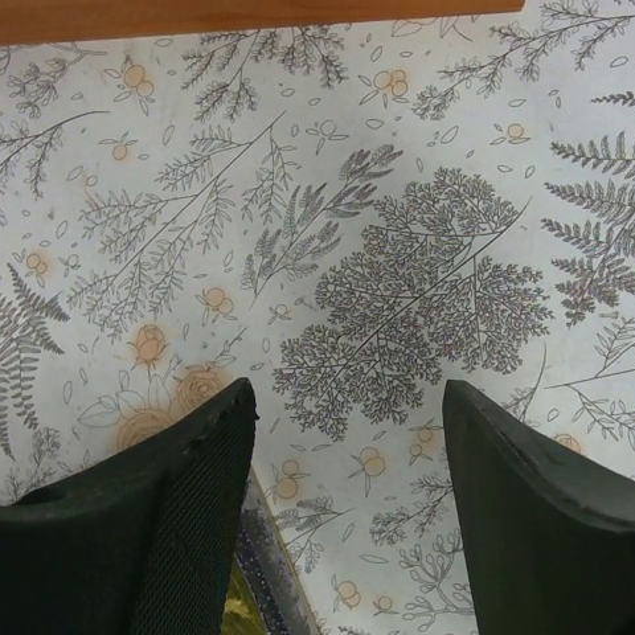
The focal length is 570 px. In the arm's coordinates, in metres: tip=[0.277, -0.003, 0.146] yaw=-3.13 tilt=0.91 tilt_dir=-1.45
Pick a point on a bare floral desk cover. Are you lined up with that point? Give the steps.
Bare floral desk cover: at (410, 293)
Where the gripper would land if lowered vertically: (395, 367)
Offset right in the image ≈ 0.007 m
Offset up in the image ≈ 0.038 m
Image right, in the arm's axes = (cos(yaw), sin(yaw)) = (cos(-3.13), sin(-3.13)) = (-1.000, -0.012)
Image up, in the arm's axes = (-sin(yaw), cos(yaw)) = (0.012, -1.000)
Move = offset right × image right + offset up × image up = 0.007 × (-1.000, -0.012) + 0.038 × (0.012, -1.000) = (-0.007, -0.038) m
Target = tip + move = (0.277, -0.003) + (-0.007, -0.038) = (0.270, -0.041) m
Distance to move = √((-0.007)² + (-0.038)²) = 0.039 m
Lined up (within 0.02 m)? 0.039 ≥ 0.02, so no
